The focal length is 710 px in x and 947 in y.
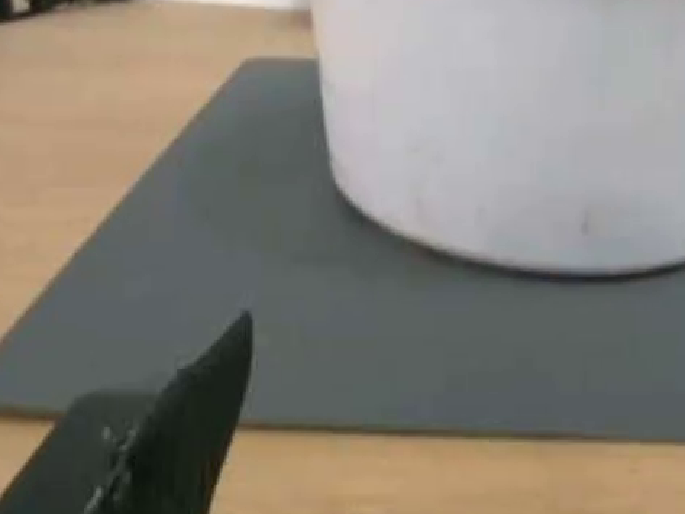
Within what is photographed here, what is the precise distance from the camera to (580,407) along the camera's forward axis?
201mm

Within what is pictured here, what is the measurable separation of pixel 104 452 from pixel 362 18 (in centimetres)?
18.4

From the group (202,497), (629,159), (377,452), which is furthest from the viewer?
(629,159)

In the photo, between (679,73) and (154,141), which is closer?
(679,73)

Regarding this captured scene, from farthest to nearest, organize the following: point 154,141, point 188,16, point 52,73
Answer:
point 188,16 → point 52,73 → point 154,141

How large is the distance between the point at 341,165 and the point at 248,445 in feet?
0.405

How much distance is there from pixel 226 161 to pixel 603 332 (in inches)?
7.94

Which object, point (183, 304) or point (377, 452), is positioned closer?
point (377, 452)

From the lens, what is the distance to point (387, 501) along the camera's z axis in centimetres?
18.0

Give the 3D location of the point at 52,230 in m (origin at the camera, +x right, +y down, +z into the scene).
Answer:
(-0.112, -0.006, 0.302)

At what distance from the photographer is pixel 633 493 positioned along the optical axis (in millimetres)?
178

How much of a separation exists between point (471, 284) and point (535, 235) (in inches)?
1.07

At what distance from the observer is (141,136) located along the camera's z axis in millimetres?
398

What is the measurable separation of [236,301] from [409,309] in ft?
0.194

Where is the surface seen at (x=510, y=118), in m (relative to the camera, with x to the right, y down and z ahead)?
(0.056, -0.035, 0.234)

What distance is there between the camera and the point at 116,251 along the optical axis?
0.926ft

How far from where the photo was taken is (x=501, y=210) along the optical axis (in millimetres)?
250

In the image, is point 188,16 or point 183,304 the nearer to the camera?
point 183,304

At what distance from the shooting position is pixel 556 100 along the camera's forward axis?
0.746 ft

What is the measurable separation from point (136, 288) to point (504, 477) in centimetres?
14.0

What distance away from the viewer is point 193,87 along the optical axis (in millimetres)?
488

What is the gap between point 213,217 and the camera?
1.011ft

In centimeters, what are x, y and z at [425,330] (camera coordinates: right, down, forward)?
(2.8, 1.9, 23.5)
